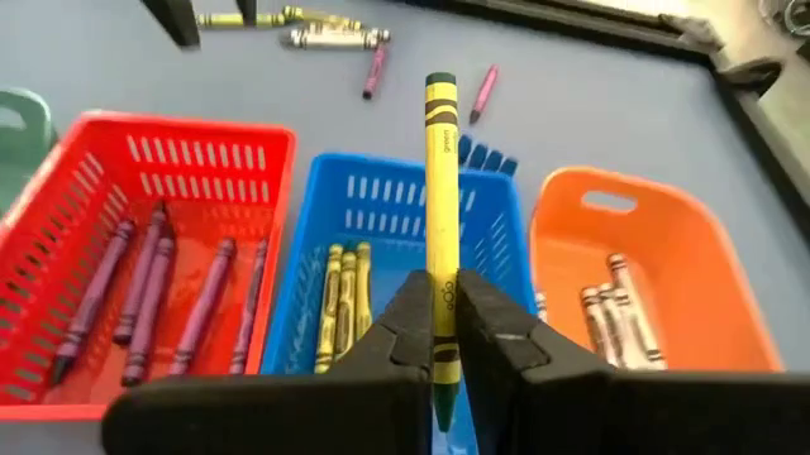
If the camera were focused on the yellow crayon @ <439, 82>, would switching to the magenta crayon @ <82, 321> mean focusing farther away?
Options: no | yes
Answer:
yes
Which image half, right or left, should the arm drop a lid in so it shares a side with the magenta crayon @ <82, 321>?
Options: left | right
Answer:
left
For someone standing behind the camera and looking the same way, is the orange tray @ <662, 229> to their right or left?
Options: right | left
Answer:
right
Measuring each object's horizontal distance from the right edge of the image, which is farther, the magenta crayon @ <82, 321> or the yellow crayon @ <439, 82>?
Options: the magenta crayon | the yellow crayon
Answer:
the magenta crayon
